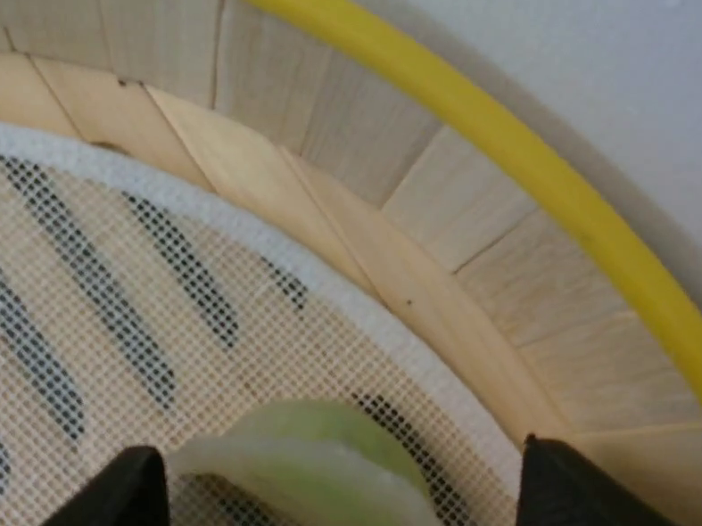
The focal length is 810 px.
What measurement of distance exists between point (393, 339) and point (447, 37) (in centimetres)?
5.0

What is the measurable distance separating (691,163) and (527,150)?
0.074 feet

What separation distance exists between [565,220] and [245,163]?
0.190 feet

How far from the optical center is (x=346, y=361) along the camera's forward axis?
0.137 metres

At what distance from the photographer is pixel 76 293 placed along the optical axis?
133 millimetres

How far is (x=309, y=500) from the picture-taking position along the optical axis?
124 mm

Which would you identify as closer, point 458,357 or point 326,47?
point 326,47

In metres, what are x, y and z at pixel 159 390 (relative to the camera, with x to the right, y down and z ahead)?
(-0.032, 0.021, 0.132)

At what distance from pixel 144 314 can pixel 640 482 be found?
0.084 meters

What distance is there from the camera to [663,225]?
0.119 metres

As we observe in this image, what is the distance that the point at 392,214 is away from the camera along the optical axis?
138mm

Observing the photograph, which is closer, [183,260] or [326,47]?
[326,47]

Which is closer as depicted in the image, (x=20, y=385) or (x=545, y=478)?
(x=545, y=478)

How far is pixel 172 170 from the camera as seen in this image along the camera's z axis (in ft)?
0.464

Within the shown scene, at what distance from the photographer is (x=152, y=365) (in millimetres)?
133

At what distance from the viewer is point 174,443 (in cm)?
13.0

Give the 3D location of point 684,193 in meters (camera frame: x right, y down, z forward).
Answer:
(0.046, -0.009, 0.114)

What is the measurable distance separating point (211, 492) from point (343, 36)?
73 millimetres

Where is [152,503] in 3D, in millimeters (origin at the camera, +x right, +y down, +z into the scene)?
(-26, 31, 102)

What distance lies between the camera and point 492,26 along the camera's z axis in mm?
117

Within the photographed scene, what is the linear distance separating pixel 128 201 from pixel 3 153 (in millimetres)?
22
